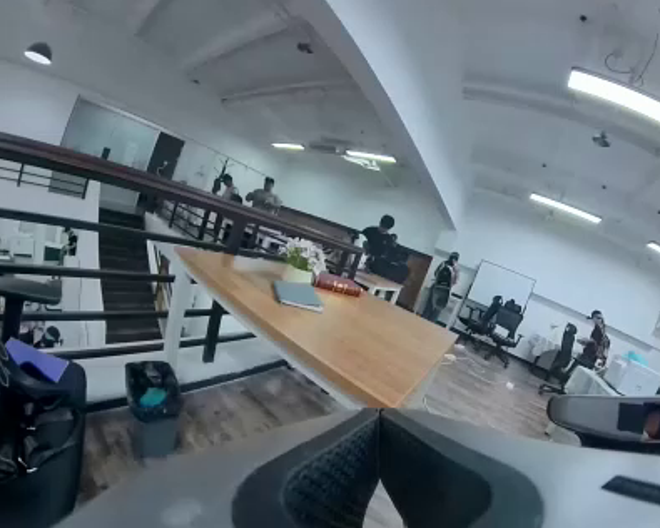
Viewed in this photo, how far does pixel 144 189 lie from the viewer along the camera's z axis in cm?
86.6

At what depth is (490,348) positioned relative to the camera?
12.644 feet

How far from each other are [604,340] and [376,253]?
3.866 metres

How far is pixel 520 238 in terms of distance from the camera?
4128 mm

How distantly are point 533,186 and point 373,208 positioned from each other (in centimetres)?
331.1

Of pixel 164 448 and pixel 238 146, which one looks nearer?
pixel 164 448

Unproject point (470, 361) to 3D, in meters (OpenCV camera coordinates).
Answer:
(2.029, 1.434, 3.163)

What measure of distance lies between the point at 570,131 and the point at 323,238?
3.392m

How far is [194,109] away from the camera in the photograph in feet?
15.843

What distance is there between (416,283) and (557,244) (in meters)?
2.968

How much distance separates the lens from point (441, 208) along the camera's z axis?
3.900m

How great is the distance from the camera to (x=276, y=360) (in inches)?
65.83

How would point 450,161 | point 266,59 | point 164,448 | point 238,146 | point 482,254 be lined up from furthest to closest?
point 238,146 > point 482,254 > point 266,59 > point 450,161 > point 164,448

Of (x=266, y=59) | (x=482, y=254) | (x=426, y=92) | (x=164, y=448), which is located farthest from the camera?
(x=482, y=254)

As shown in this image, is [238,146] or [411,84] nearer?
[411,84]

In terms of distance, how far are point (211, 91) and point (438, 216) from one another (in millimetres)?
5601

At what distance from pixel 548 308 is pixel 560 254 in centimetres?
109.0

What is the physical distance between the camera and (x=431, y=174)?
9.194 feet

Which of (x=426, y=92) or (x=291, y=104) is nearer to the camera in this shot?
(x=426, y=92)

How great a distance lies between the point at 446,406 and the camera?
5.964 ft

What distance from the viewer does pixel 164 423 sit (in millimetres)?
700

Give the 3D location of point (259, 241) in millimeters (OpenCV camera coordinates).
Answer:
(-942, -306, 3402)

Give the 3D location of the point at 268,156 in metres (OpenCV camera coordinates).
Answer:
(-1.615, -2.746, 6.288)
